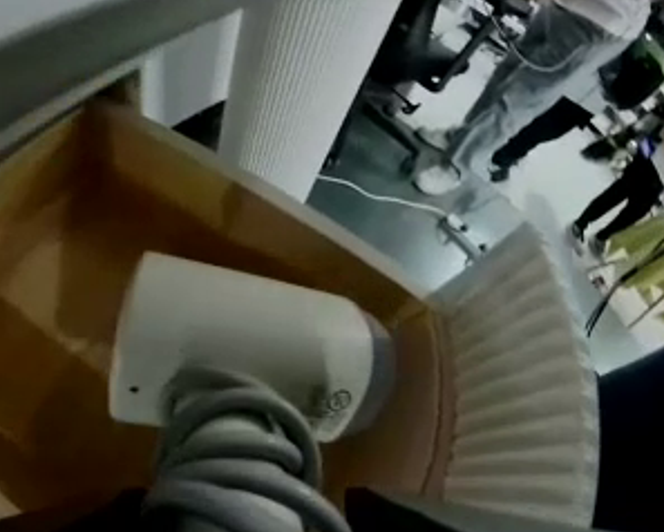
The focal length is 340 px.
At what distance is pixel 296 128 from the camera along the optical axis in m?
0.759

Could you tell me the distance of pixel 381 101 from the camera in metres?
1.570

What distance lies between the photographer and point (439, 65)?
3.634 feet

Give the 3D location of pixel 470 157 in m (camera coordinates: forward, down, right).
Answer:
(1.592, -0.510, 0.649)

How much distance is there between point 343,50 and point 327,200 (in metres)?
0.634

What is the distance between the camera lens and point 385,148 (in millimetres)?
1533

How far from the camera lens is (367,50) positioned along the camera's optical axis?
0.666 meters

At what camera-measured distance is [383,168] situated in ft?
4.759

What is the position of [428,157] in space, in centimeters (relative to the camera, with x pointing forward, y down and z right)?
(158.4, -49.8, 44.5)

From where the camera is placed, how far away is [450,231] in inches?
54.25

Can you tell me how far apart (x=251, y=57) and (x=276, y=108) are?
0.119 metres

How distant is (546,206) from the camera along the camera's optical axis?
1904 millimetres

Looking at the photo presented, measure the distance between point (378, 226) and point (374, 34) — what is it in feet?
2.298

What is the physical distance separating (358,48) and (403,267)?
2.398ft

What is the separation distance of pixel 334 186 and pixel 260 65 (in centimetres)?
66.7

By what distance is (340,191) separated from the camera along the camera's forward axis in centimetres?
128.3

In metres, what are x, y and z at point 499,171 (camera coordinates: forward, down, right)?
(1.790, -0.513, 0.889)

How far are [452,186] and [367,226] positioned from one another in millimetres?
569
